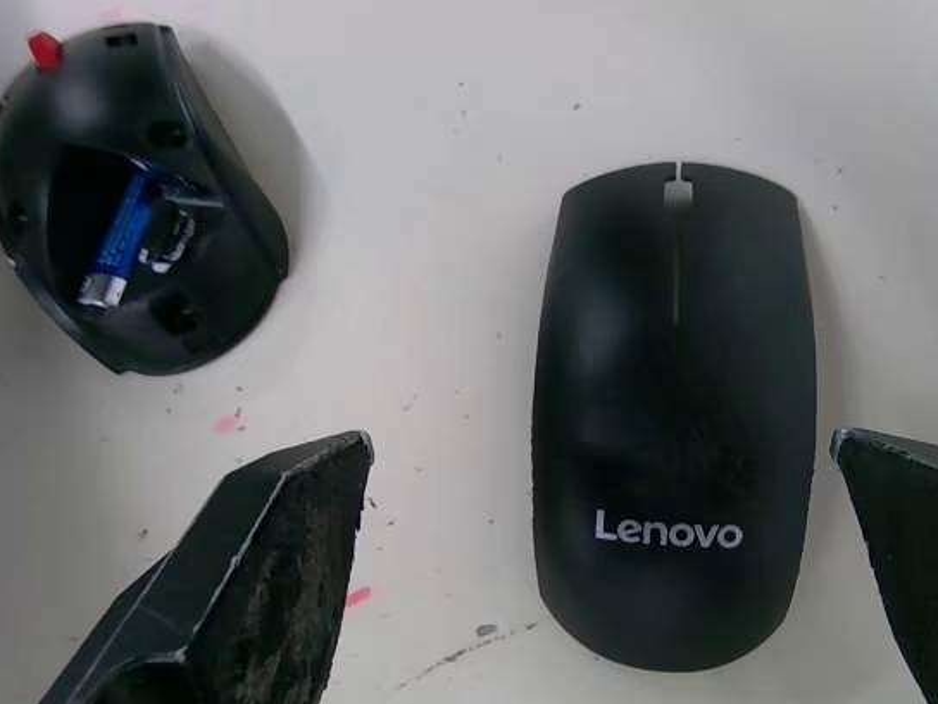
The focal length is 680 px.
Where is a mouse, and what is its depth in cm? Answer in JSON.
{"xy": [673, 427], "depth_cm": 12.8}
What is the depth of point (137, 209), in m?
0.163
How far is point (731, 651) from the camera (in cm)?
12.8
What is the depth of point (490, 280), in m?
0.170
